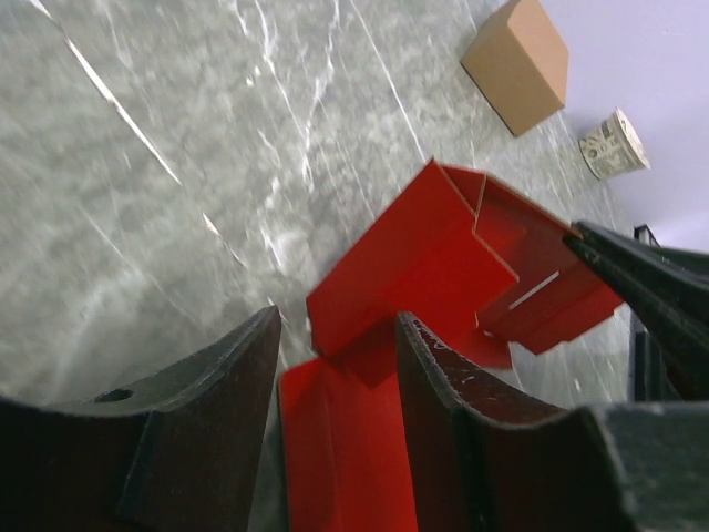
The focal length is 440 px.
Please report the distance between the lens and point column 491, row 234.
18.2 centimeters
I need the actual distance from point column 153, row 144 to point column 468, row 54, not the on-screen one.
33.3 centimeters
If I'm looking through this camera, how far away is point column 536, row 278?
20.9 centimeters
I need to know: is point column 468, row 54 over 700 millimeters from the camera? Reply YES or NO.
NO
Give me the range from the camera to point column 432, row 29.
39.0 centimeters
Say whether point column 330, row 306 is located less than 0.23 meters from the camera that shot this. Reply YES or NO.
YES
